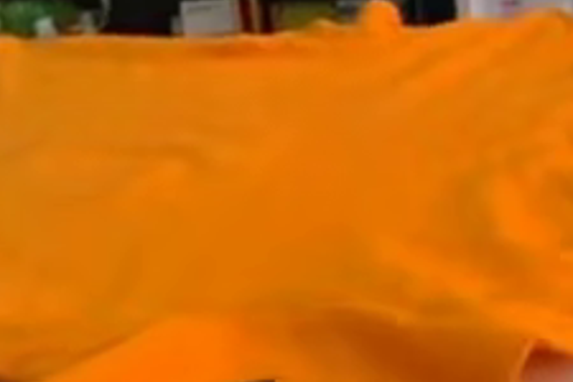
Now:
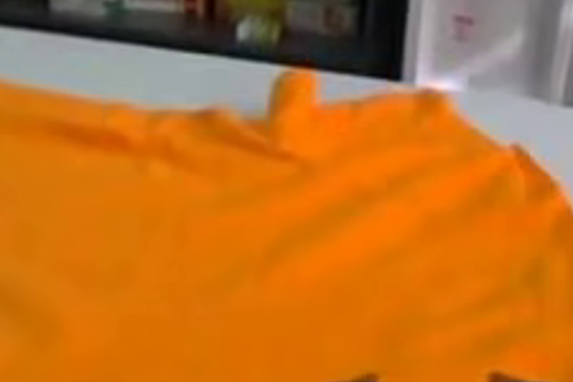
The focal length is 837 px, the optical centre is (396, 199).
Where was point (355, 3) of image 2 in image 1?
[403, 8]
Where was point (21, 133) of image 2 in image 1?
[140, 110]
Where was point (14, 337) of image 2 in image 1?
[174, 238]
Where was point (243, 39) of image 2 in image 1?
hidden
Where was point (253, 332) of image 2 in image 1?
[373, 210]
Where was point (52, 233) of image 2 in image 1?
[186, 169]
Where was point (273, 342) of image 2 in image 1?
[392, 213]
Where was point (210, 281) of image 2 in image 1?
[328, 182]
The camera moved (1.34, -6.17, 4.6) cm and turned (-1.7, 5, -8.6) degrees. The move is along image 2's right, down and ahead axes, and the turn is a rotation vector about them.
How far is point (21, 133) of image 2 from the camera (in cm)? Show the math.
Match in image 1: (140, 110)
Lens distortion: small
With the camera's turn undone = (140, 110) rotated by (1.7, -5, 8.6) degrees = (76, 37)
Parallax in y = 37 - 133 = -96 px
Pixels from centre = 37 - 199 = -162 px
Depth = (focal length * move down - pixels from centre * move ahead) / parallax = (837 * (-6.17) - (-162) * 4.6) / (-96) = (-5164.29 - (-745.2)) / (-96) = -4419.09 / (-96) = 46.0 cm
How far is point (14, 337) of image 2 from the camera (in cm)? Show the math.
Match in image 1: (174, 238)
Lens distortion: small
With the camera's turn undone = (174, 238) rotated by (1.7, -5, 8.6) degrees = (93, 174)
Parallax in y = 174 - 337 = -163 px
Pixels from centre = 174 - 199 = -25 px
Depth = (focal length * move down - pixels from centre * move ahead) / parallax = (837 * (-6.17) - (-25) * 4.6) / (-163) = (-5164.29 - (-115)) / (-163) = -5049.29 / (-163) = 31.0 cm
